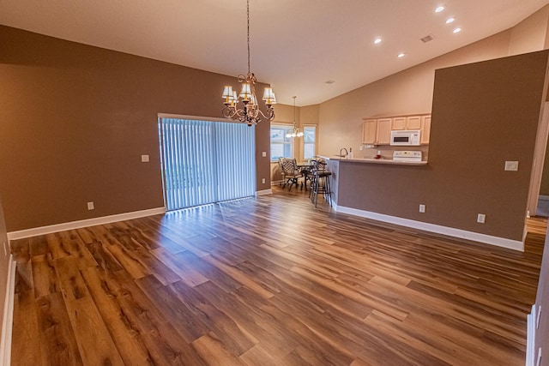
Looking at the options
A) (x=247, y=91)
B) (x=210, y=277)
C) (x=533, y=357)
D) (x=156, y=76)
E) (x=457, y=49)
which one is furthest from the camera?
(x=457, y=49)

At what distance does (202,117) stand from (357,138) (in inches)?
199

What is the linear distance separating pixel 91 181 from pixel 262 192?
3.82 m

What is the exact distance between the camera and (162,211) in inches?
199

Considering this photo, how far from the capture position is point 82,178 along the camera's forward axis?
162 inches

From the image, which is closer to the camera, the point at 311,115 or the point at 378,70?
the point at 378,70

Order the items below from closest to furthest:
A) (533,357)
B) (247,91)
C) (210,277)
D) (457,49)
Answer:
(533,357), (210,277), (247,91), (457,49)

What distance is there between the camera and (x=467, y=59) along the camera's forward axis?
5.97 metres

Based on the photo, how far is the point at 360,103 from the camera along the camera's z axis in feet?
25.8

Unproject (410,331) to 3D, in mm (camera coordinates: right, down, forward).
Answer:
(1008, 1101, 1846)

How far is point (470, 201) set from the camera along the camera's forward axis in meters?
3.51

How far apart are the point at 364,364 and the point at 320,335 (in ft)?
1.11

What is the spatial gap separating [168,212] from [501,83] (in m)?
5.75

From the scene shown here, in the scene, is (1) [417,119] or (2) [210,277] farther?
(1) [417,119]

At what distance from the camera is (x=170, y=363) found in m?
1.58

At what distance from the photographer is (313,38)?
14.5 ft

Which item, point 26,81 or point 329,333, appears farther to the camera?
point 26,81

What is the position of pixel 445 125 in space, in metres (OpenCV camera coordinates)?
(2.48, -0.83, 3.60)

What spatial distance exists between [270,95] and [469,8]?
3922mm

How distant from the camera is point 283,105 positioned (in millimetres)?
8703

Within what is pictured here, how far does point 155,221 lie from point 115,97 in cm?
226

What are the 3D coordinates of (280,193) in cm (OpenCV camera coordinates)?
(16, 29, 713)

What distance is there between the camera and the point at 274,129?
8695mm
